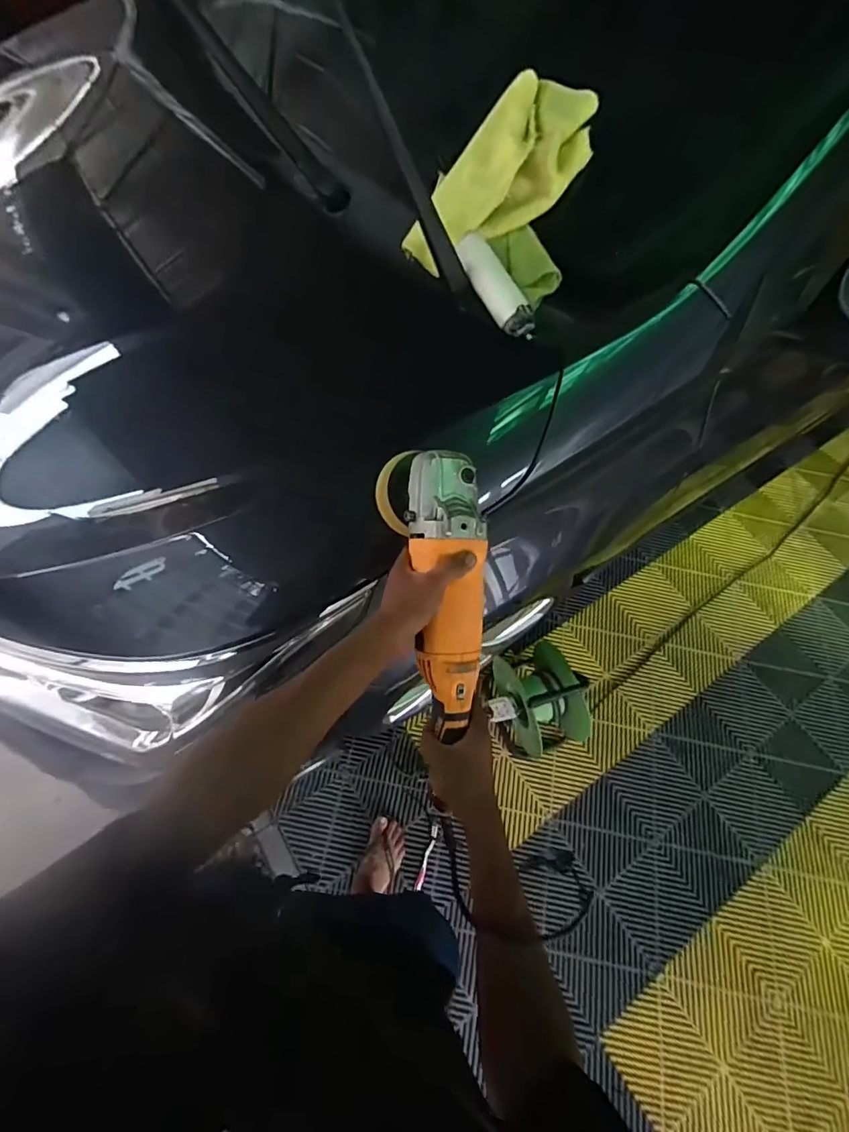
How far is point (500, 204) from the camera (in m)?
0.684
